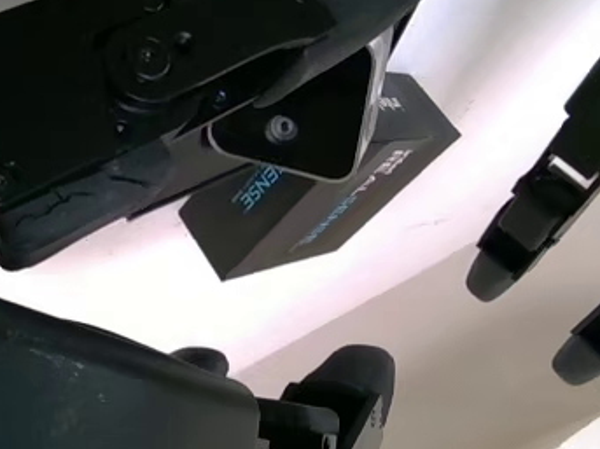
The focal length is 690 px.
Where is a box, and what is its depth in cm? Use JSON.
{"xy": [265, 219], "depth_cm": 27.0}
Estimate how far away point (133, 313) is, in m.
0.387
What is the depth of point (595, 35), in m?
0.396
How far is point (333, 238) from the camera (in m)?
0.316
